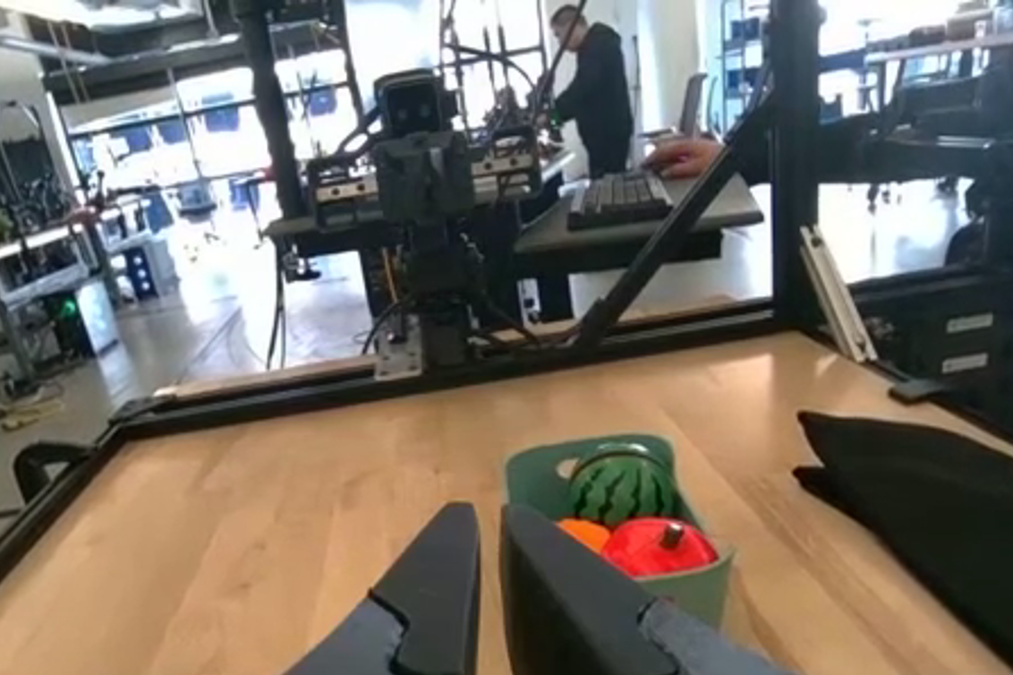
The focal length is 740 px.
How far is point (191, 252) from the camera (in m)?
4.657
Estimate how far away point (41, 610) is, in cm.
48.7
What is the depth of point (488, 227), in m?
1.057
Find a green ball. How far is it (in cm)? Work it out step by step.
Location: (624, 483)
Edges: (572, 494), (674, 473)
Size in the image = sqrt((674 - 572)^2 + (494 - 473)^2) = 104 px
True size ≈ 5.9 cm
Depth = focal length * true size / size in the image = 740 * 5.9 / 104 = 42.0 cm
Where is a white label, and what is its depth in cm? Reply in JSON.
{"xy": [966, 363], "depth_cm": 75.5}
